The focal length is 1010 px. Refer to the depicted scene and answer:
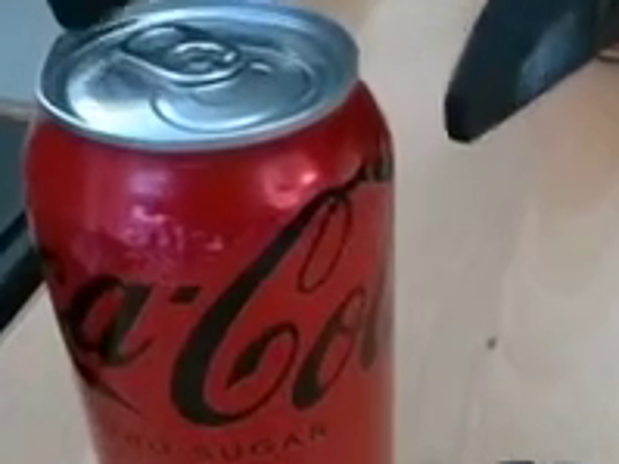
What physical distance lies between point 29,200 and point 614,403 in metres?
0.169

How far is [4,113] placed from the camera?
77.47 inches

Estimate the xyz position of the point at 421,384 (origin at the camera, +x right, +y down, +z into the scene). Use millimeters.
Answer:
(32, 43, 283)

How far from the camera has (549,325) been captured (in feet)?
0.980

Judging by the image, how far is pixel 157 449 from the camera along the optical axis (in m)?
0.190

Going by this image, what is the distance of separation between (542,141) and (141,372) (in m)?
0.241

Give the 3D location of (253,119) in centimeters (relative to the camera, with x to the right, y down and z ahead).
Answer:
(-0.8, -1.7, 16.2)

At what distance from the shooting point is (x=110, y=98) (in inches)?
6.62

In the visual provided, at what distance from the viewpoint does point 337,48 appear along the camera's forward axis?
0.178 metres

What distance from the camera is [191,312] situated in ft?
0.554

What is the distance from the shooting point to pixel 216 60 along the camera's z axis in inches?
6.94

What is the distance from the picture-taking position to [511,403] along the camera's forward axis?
0.275 metres

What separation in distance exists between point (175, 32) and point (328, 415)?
73 millimetres

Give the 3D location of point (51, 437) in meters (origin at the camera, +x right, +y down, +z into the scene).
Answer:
(-0.068, 0.055, 0.278)

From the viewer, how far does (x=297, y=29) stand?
183 millimetres
